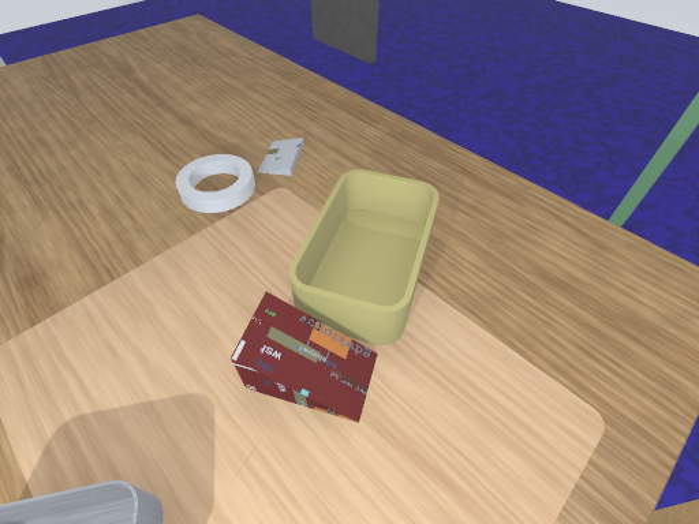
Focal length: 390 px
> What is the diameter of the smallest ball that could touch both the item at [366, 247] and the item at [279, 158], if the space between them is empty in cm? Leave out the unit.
12
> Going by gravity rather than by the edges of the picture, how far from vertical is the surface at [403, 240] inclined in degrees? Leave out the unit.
90
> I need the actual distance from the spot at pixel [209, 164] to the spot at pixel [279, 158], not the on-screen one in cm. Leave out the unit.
11
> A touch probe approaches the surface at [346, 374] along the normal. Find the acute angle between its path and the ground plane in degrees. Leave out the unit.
60
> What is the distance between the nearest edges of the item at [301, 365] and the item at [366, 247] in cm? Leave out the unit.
1
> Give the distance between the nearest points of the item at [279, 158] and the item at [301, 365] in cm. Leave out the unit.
28
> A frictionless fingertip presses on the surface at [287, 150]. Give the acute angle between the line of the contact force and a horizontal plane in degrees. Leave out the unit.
77
